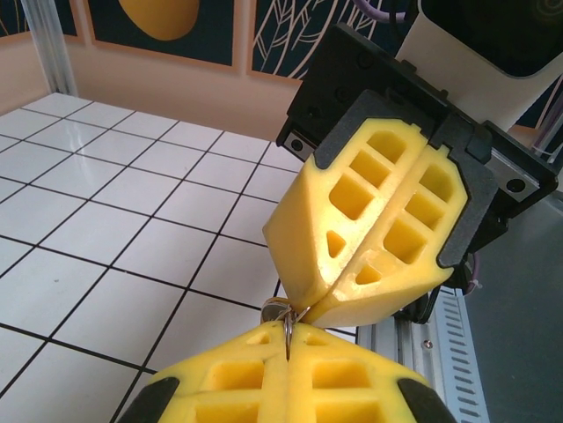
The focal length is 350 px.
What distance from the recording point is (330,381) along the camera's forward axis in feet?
0.242

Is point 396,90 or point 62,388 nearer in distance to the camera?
point 396,90

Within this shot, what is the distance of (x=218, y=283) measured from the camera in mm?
416

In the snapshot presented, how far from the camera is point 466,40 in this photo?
0.369 ft

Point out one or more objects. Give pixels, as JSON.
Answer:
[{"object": "keyring", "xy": [284, 317]}]

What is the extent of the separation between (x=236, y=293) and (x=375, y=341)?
0.540 ft

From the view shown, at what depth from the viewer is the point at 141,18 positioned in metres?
0.689

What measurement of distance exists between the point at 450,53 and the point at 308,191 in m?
0.078

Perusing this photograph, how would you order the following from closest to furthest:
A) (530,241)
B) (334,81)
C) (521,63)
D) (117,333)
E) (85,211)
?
(521,63) → (334,81) → (117,333) → (85,211) → (530,241)

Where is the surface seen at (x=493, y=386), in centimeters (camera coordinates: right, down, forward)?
(22.1, 17.8, 35.6)

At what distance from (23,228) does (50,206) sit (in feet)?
0.160

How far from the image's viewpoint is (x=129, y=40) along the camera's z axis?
721 millimetres

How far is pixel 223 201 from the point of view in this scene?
0.537 meters

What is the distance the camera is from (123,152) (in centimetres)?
60.8

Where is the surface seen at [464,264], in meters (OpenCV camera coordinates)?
(0.261, 0.072, 0.487)

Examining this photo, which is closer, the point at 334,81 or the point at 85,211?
the point at 334,81

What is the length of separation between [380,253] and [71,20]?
2.915 ft

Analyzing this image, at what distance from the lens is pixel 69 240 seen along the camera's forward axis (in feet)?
1.439
